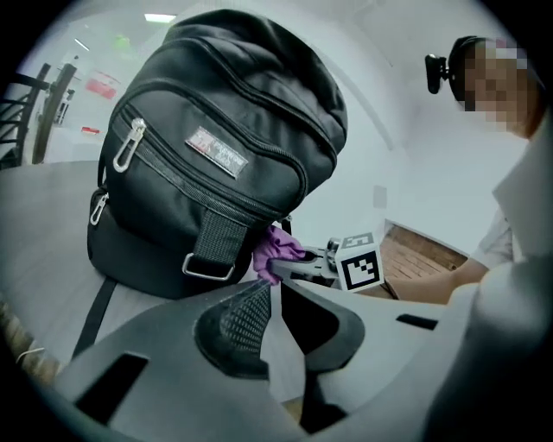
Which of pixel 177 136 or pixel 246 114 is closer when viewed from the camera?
pixel 177 136

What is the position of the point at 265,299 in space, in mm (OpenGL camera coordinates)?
(-9, -67, -96)

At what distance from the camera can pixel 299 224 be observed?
937 mm

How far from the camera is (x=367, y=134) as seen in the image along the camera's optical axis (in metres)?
0.890

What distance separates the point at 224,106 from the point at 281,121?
2.62 inches

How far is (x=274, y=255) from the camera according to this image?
0.813 ft

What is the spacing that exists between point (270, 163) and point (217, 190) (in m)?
0.059

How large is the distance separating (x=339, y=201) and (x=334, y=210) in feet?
0.258

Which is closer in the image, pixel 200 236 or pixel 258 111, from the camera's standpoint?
pixel 200 236

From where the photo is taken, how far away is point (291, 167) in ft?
0.416

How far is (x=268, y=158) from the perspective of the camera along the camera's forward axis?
0.129 metres

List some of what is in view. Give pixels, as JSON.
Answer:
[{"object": "metal ring", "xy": [207, 276]}]

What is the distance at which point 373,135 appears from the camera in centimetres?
91.2

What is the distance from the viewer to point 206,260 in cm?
10.3

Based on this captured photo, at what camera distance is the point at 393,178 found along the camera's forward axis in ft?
3.745

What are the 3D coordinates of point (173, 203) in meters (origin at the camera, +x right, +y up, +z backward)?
(-0.085, 0.012, -0.091)

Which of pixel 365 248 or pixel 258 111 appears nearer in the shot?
pixel 258 111

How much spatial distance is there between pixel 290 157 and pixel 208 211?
0.094m
